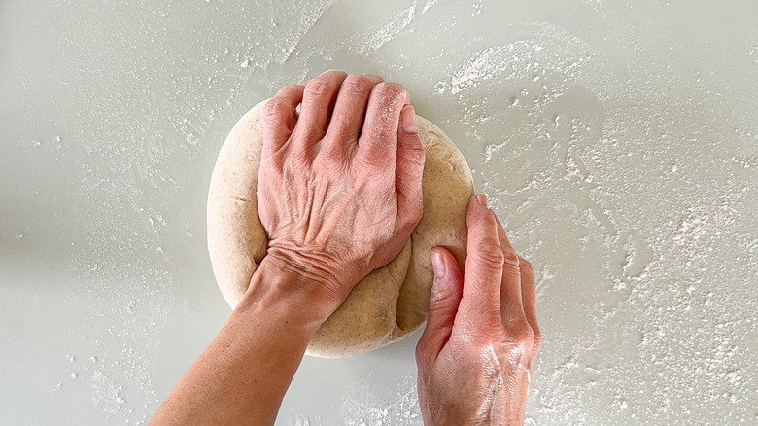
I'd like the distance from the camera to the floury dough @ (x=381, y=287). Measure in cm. 44.6 centimetres.
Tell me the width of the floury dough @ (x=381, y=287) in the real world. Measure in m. 0.185 metres.
